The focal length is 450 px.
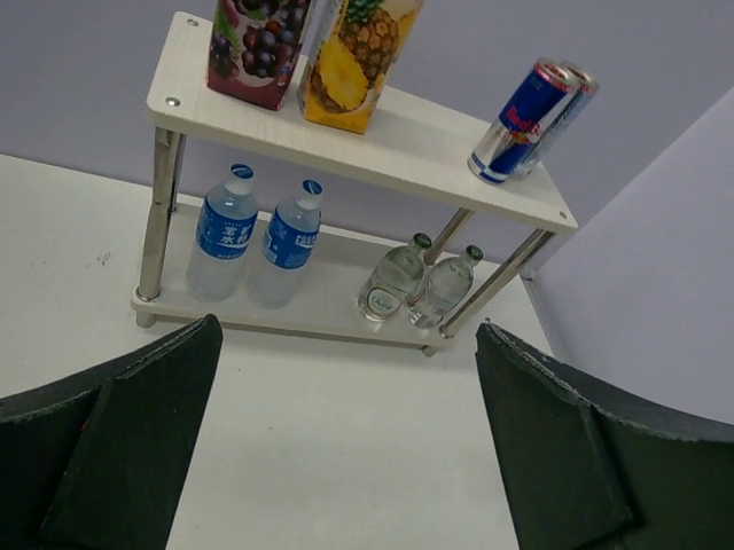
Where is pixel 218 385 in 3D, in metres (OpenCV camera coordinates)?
(-0.199, 0.146, 0.606)

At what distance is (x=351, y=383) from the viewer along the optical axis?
2.276ft

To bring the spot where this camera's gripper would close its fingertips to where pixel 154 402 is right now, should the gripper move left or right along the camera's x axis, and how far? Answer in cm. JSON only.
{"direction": "left", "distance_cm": 4.4}

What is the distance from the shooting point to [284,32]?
378mm

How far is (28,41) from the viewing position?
0.574 meters

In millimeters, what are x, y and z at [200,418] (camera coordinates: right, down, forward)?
(-50, 43, 135)

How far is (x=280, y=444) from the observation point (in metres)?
0.591

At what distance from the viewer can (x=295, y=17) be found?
37.1cm

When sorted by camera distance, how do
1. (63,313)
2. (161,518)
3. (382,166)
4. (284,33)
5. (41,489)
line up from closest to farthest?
(41,489)
(161,518)
(284,33)
(382,166)
(63,313)

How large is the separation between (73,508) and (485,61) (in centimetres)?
74.4

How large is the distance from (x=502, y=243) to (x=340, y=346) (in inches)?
19.76

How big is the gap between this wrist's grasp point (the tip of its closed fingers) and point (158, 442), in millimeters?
65

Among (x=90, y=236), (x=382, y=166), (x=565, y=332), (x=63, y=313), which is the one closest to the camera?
(x=382, y=166)

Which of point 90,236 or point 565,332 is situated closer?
point 90,236

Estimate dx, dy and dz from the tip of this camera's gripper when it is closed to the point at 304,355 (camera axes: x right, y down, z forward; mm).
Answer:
(-87, 102, 541)

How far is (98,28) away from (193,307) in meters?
0.380

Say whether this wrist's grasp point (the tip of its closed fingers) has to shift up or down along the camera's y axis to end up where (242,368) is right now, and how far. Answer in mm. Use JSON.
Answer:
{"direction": "down", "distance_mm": 111}

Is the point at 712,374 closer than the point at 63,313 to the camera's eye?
No

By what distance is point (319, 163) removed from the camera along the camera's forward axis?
1.420 ft

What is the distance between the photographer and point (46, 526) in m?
0.072

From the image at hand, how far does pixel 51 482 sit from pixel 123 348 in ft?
1.904

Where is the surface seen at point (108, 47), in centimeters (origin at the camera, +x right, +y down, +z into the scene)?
(-34.2, -30.7, 59.1)

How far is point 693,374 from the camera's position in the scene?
76.6 centimetres

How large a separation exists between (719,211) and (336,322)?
685mm

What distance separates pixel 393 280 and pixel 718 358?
570mm

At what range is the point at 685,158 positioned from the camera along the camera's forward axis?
32.58 inches

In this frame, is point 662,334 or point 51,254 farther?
point 662,334
